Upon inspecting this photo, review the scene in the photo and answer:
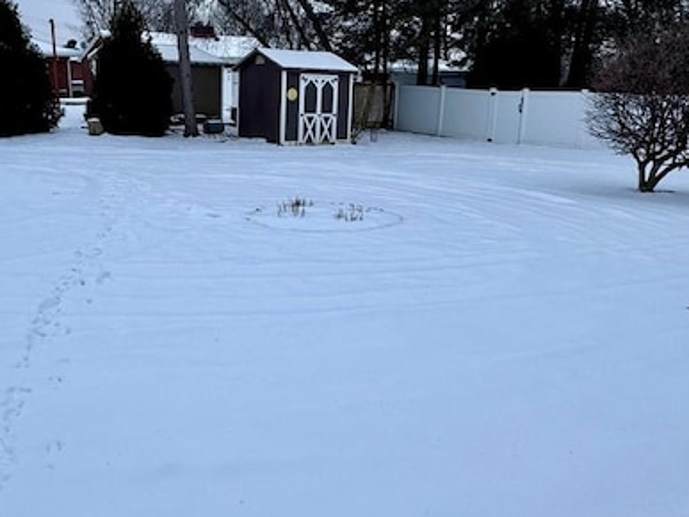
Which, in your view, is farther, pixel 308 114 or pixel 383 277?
pixel 308 114

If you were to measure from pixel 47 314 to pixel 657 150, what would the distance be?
27.1 feet

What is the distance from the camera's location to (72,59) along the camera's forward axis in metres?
30.3

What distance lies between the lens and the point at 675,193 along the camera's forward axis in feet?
31.0

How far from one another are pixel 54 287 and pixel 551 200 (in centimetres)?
635

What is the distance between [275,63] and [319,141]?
7.14 ft

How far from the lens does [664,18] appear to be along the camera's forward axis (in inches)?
719

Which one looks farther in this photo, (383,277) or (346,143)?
(346,143)

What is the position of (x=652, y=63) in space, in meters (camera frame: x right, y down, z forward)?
(3.81, -2.45, 8.47)

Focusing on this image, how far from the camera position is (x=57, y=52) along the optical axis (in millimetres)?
29440

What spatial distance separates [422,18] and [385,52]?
6.35ft

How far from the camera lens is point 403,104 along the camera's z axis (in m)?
20.8

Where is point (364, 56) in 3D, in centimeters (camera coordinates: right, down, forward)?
(58, -671, 2123)

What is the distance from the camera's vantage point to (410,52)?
68.6 ft

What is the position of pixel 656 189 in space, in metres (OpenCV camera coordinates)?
(4.39, -0.98, 9.64)

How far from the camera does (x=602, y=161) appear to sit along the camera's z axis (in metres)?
13.8

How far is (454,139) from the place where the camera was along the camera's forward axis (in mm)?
18225

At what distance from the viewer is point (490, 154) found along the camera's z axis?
14.4 metres

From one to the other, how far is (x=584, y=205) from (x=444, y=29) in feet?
45.9

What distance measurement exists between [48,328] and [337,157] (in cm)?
1000
